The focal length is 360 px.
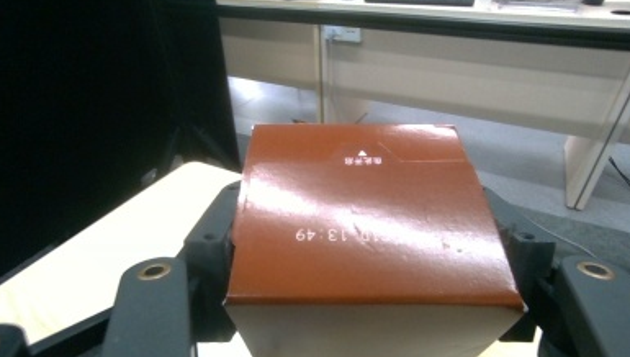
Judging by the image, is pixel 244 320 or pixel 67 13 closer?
pixel 244 320

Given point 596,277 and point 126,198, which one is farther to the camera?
point 126,198

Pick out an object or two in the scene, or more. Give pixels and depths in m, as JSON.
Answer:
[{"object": "box", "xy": [359, 220], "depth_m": 0.075}]

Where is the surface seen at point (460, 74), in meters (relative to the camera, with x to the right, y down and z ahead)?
(0.596, -0.425, 1.442)

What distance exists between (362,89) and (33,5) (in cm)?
123.2

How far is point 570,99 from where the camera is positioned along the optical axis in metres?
1.30

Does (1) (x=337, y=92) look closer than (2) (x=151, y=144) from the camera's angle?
No

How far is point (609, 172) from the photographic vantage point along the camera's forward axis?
1702 millimetres

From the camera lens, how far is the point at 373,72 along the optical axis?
1621 millimetres

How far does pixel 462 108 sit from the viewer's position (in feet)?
4.97

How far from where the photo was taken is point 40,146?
3.583 feet

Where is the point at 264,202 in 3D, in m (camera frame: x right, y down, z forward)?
(-0.011, 0.005, 0.080)

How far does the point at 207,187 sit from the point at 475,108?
126.6cm

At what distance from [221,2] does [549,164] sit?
1.70 metres

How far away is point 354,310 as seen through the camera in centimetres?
6.6

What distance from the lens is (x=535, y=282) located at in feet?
0.24

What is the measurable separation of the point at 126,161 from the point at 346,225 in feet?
4.95

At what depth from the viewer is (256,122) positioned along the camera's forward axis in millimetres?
2288
